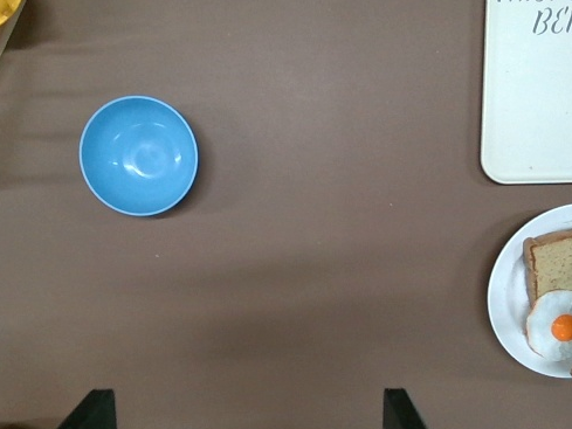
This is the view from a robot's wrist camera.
**Question:** please estimate depth for the point at (x=445, y=317)
**Answer:** Approximately 0.585m.

**Question:** Range to the point at (x=185, y=338)?
**Answer:** Approximately 0.583m.

**Question:** Camera-to-point at (x=39, y=241) range?
**Answer:** Approximately 0.569m.

**Question:** Estimate the distance that separates the point at (x=455, y=417) and the point at (x=345, y=167).
**Answer:** Approximately 0.365m.

**Question:** How far away from the viewer does the point at (x=152, y=137) sit?
**Answer:** Approximately 0.546m.

**Question:** What's the depth to the point at (x=345, y=167)?
**Answer:** Approximately 0.566m.

**Question:** Find out if the point at (x=401, y=164) is farther than 0.2m from the camera
True or false?
**Answer:** True.

**Question:** what is distance between the point at (x=152, y=137) and the point at (x=185, y=338)
**Answer:** Approximately 0.259m.

